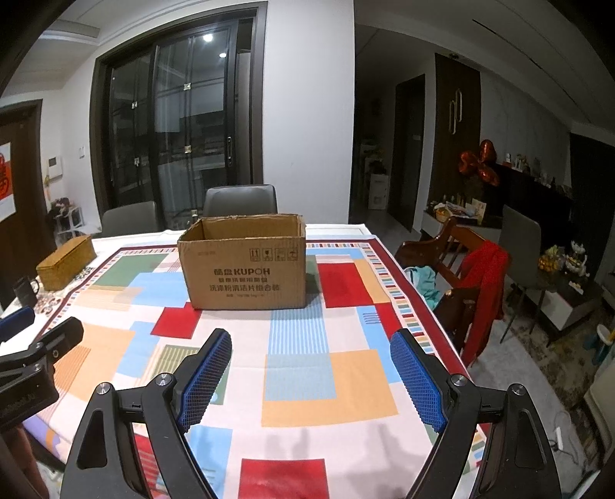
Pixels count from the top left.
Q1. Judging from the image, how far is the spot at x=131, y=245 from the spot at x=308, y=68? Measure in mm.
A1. Approximately 1421 millimetres.

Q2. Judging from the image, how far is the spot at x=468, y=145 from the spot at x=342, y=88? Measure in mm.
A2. Approximately 1783 millimetres.

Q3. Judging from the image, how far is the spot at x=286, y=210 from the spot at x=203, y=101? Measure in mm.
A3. Approximately 1048 millimetres.

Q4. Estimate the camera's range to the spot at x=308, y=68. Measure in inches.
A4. Approximately 44.7 inches.

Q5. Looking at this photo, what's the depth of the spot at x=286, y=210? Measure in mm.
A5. Approximately 1606 millimetres.

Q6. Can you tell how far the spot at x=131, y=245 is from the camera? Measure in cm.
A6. Approximately 74.3 centimetres.

